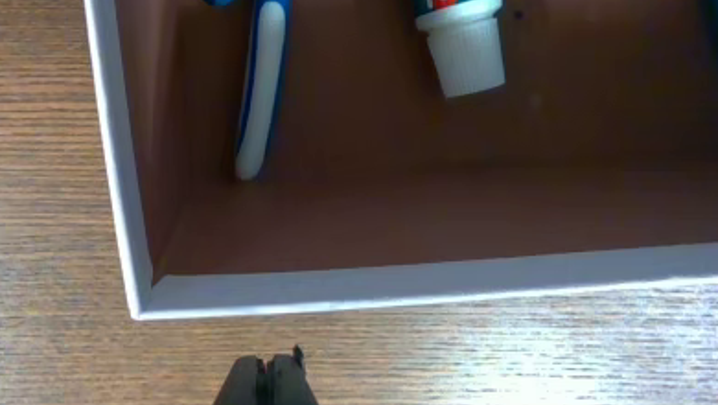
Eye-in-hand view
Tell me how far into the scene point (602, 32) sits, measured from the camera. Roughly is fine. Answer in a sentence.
In camera coordinates, point (602, 32) has a depth of 18 cm.
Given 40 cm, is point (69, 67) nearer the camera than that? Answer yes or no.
yes
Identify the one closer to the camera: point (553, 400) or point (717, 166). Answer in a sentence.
Out of point (553, 400) and point (717, 166), closest to the camera is point (717, 166).
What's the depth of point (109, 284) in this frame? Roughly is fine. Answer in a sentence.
From the lens, point (109, 284) is about 18 cm away.
